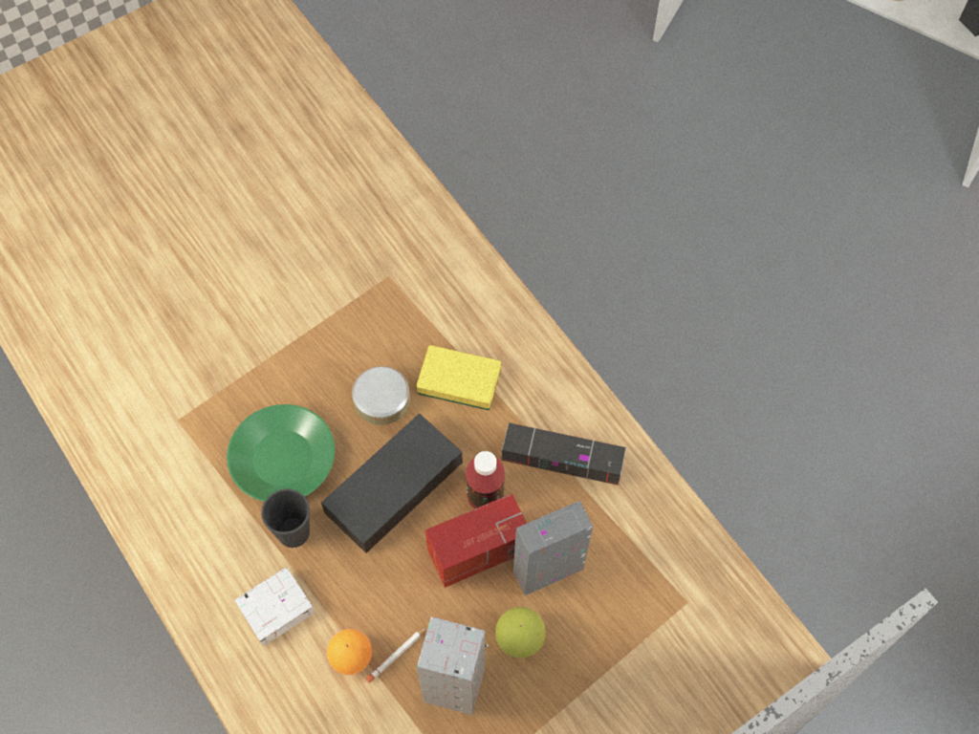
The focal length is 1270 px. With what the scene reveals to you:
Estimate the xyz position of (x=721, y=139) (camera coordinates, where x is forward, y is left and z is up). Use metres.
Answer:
(2.899, -0.528, 0.519)

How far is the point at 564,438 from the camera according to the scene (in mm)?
1848

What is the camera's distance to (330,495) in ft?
5.915

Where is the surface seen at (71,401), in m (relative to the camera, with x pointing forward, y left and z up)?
(1.917, 0.630, -0.053)

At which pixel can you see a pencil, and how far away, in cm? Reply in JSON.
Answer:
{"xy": [394, 656], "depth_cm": 173.3}

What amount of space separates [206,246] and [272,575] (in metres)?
0.581

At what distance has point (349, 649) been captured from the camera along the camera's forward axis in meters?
1.689

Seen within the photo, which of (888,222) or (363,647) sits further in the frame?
(888,222)

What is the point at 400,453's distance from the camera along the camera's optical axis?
1833 millimetres

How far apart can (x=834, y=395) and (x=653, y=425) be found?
14.96 inches

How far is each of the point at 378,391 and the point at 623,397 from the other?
2.740ft

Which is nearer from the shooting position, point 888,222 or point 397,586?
point 397,586

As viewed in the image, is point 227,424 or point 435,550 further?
point 227,424

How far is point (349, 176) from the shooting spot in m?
2.109

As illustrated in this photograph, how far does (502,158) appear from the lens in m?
2.871

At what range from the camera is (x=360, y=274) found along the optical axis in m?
2.022

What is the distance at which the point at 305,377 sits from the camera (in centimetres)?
193.6

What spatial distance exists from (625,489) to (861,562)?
80.1cm
